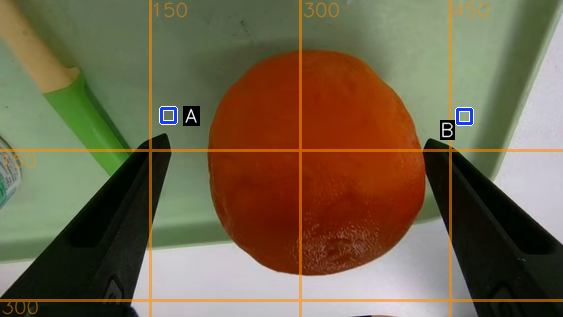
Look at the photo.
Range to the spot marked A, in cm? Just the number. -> 14.8
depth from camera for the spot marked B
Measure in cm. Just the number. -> 15.4
